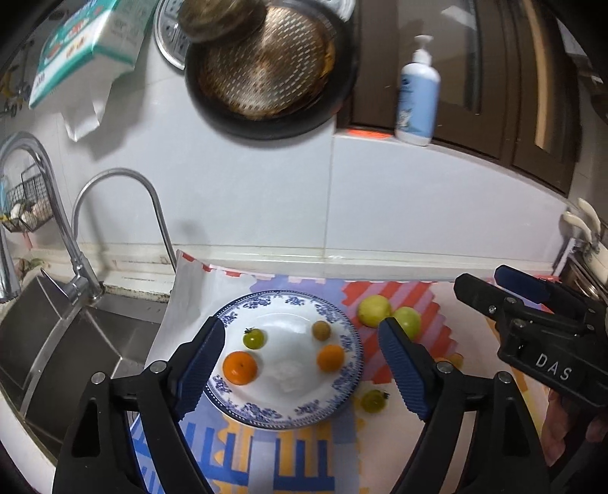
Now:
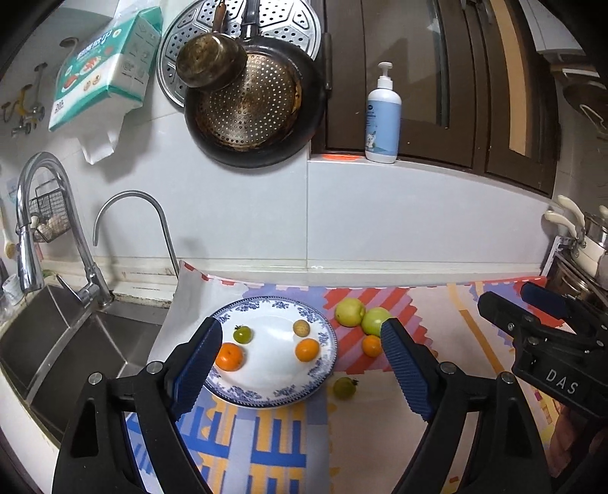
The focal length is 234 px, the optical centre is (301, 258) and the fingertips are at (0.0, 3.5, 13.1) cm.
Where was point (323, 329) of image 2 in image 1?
[346, 331]
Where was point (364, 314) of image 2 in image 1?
[390, 314]
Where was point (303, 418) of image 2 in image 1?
[329, 437]
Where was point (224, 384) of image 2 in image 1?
[236, 401]
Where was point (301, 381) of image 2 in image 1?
[326, 395]
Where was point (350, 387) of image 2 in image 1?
[380, 400]
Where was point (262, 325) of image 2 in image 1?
[275, 326]
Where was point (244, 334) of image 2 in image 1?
[255, 339]
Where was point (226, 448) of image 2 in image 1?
[245, 475]
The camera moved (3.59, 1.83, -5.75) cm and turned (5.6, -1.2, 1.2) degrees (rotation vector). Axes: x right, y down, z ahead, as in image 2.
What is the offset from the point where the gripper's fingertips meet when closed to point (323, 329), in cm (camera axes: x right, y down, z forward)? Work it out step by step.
Same point in image 1: (346, 331)
Lens distortion: small
Corrected for the turn = (346, 331) rotated by (-5.6, 1.2, -1.2) degrees = (355, 356)
Parallax in x = 355 − 323 = 32 px
Pixels from centre = 355 − 301 = 54 px
Depth = (focal length × move right − pixels from centre × move ahead) / parallax = (234 × 3.59 − 54 × (-5.75)) / 32 = (840.06 − (-310.5)) / 32 = 1150.56 / 32 = 36.0 cm
Right of the camera ≈ 3.6 cm
Down from the camera ≈ 11.3 cm
From the fingertips = (right, down, depth) − fingertips = (3.6, 11.3, 36.0) − (0.0, 3.5, 13.1) = (3.6, 7.8, 22.9) cm
Between the fingers? no
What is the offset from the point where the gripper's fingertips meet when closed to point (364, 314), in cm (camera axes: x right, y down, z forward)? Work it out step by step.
Same point in image 1: (390, 314)
Lens distortion: too large to triangulate
Estimated depth ≈ 36.0 cm
Right of the camera ≈ 10.2 cm
Down from the camera ≈ 9.0 cm
From the fingertips = (right, down, depth) − fingertips = (10.2, 9.0, 36.0) − (0.0, 3.5, 13.1) = (10.2, 5.5, 22.9) cm
Between the fingers? no
